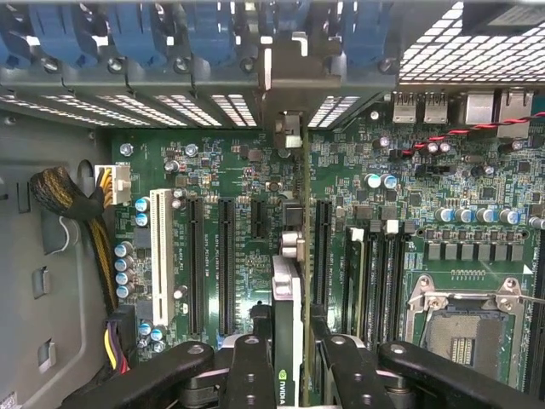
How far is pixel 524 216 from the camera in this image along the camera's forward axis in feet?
0.700

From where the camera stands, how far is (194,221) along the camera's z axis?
215 millimetres

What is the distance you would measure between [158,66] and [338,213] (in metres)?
0.145

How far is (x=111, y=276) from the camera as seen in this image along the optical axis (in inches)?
8.61

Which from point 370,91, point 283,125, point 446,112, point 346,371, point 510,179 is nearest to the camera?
point 346,371

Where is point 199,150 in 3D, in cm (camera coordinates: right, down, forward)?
(-4.6, -3.7, 21.5)

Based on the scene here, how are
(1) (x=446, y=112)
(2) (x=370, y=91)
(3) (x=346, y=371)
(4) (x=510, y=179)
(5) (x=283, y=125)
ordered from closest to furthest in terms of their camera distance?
1. (3) (x=346, y=371)
2. (2) (x=370, y=91)
3. (5) (x=283, y=125)
4. (1) (x=446, y=112)
5. (4) (x=510, y=179)

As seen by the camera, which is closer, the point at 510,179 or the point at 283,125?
the point at 283,125

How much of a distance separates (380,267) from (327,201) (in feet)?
0.184

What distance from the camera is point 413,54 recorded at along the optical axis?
0.132 metres

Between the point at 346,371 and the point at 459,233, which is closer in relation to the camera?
the point at 346,371

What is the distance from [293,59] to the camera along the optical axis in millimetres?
102

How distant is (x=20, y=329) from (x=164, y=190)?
0.326 feet

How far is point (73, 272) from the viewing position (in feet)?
0.629

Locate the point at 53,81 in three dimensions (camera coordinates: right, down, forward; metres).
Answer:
(-0.069, -0.040, 0.105)

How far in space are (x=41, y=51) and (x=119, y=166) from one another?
0.345 ft

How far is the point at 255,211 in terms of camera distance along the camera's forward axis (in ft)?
0.700

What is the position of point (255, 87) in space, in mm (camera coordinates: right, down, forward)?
(-5, -39, 107)

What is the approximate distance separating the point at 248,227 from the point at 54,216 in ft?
0.354

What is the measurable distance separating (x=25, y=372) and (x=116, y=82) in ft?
0.476

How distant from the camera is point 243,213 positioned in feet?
0.717

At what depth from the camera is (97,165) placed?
0.194 m

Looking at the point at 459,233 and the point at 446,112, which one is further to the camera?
the point at 459,233
